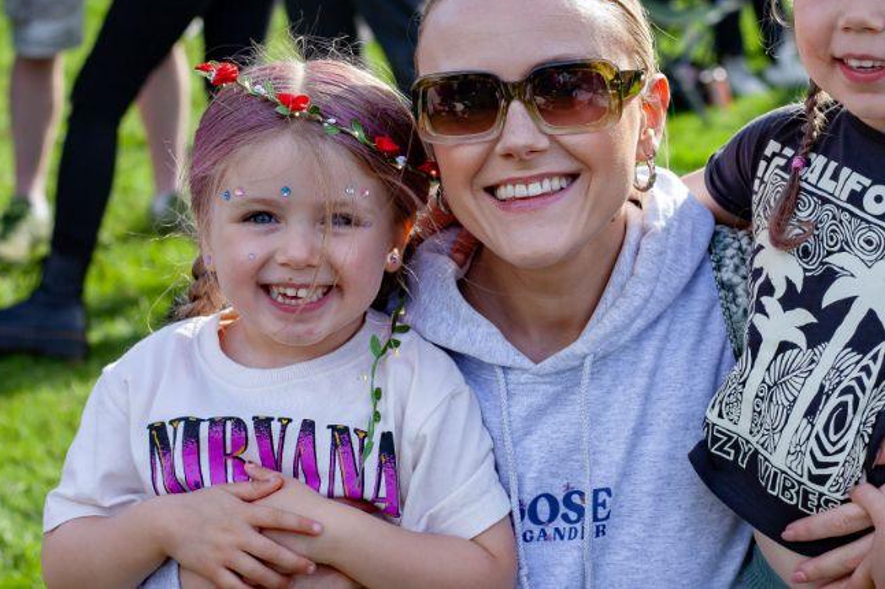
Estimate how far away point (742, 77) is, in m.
8.688
